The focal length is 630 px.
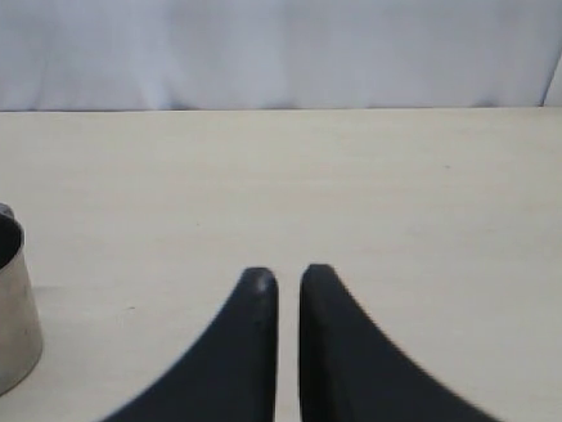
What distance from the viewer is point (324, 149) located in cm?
62.7

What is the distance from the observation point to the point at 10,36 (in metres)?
0.649

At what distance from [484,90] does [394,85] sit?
102 millimetres

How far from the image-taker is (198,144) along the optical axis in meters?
0.632

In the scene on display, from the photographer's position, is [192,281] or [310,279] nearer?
[310,279]

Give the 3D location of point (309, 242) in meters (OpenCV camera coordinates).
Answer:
(0.022, 0.024, 0.491)

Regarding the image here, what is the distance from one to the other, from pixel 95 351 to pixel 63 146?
0.297 metres

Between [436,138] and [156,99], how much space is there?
30.6 cm

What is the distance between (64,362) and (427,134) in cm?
42.8

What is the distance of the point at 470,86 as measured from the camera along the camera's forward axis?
705 mm

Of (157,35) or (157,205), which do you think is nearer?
(157,205)

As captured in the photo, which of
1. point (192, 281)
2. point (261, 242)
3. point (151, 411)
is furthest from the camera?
point (261, 242)

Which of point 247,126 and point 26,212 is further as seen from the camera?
point 247,126

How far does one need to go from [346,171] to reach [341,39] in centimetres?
16.6

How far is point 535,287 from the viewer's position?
0.451 m

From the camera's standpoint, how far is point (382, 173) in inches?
23.14

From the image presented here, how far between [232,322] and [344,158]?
20.63 inches

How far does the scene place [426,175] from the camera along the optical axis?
0.584 meters

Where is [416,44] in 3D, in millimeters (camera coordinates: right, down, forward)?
(145, -179, 674)

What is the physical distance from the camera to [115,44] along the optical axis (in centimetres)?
65.8

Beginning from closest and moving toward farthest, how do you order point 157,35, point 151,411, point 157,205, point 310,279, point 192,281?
point 151,411
point 310,279
point 192,281
point 157,205
point 157,35

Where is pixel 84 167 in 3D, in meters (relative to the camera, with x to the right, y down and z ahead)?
(-0.184, -0.040, 0.588)

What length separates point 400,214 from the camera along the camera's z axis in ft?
1.733
